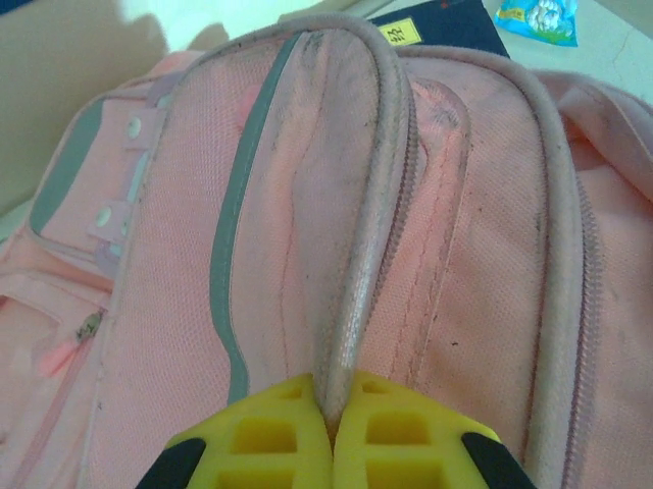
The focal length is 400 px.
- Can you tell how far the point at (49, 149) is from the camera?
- about 0.346m
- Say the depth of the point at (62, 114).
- about 0.333m
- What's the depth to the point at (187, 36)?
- about 0.360m
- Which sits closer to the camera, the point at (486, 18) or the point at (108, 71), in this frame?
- the point at (108, 71)
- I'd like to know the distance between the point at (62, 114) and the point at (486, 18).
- about 0.423m
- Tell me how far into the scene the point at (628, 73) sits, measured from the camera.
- about 0.427m
